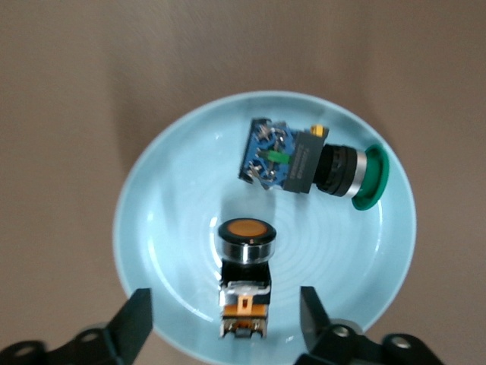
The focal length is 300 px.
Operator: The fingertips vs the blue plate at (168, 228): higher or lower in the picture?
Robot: In the picture, the fingertips appear lower than the blue plate at (168, 228).
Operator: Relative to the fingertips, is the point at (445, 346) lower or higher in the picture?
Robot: The point at (445, 346) is lower in the picture.
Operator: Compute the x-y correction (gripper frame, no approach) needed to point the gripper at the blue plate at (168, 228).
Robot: Go 0.040 m left and 0.032 m up.
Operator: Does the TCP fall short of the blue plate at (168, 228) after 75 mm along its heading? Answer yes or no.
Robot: no
